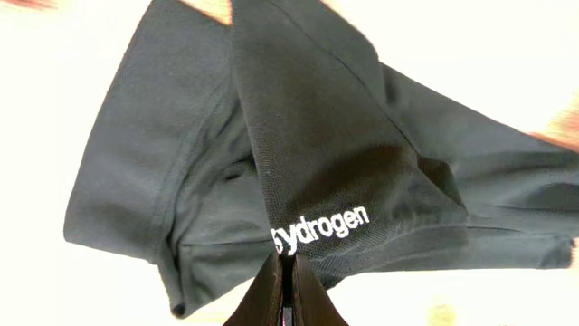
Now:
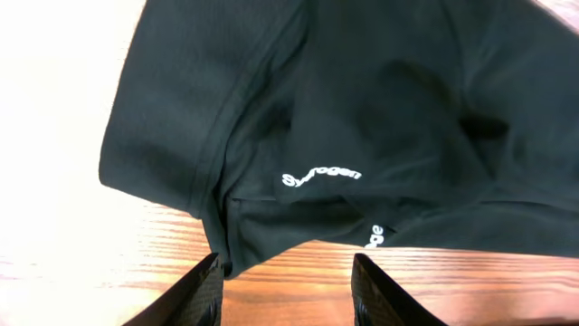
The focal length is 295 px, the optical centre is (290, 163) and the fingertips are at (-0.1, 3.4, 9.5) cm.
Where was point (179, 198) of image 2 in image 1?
[135, 248]
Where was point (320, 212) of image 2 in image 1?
[261, 250]
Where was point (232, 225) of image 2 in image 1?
[184, 268]
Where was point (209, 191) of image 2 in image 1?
[162, 240]
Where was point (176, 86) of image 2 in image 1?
[131, 155]
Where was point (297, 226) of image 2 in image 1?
[243, 264]
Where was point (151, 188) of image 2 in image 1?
[110, 241]
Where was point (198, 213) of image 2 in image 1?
[153, 259]
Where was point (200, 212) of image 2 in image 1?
[155, 258]
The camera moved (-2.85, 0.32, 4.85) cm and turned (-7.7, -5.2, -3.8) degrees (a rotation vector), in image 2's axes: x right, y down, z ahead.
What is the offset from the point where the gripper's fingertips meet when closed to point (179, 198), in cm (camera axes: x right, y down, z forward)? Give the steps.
Same point in image 1: (135, 248)
Lens distortion: small, but the point shifts too little to triangulate reliably
Depth ~ 20.4 cm
Right of the camera = (x - centre x) * depth / focal length = (179 - 290) * 20.4 / 295 = -7.7 cm
Down from the camera = (y - centre y) * depth / focal length = (198 - 163) * 20.4 / 295 = 2.4 cm
Offset = (right, down, depth) - fingertips = (-7.7, 2.4, 20.4) - (-0.1, 3.4, 9.5) = (-7.6, -1.0, 10.9) cm
Between the fingers? no
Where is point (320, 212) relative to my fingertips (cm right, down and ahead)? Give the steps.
Same point in image 1: (261, 250)
Lens distortion: small
With the camera's turn undone = (261, 250) rotated by (7.7, 5.2, 3.8) degrees = (284, 207)
Disparity in x = 284 - 320 = -36 px
Pixels from centre = 284 - 290 = -6 px
Depth = (focal length * move right - pixels from centre * move ahead) / disparity = (295 * (-2.85) - (-6) * 4.85) / (-36) = (-840.75 - (-29.1)) / (-36) = -811.65 / (-36) = 22.5 cm
Right of the camera = (x - centre x) * depth / focal length = (320 - 290) * 22.5 / 295 = 2.3 cm
Down from the camera = (y - centre y) * depth / focal length = (212 - 163) * 22.5 / 295 = 3.7 cm
Offset = (right, down, depth) - fingertips = (2.3, 3.7, 22.5) - (-0.1, 3.4, 9.5) = (2.4, 0.3, 13.0) cm
Between the fingers? no
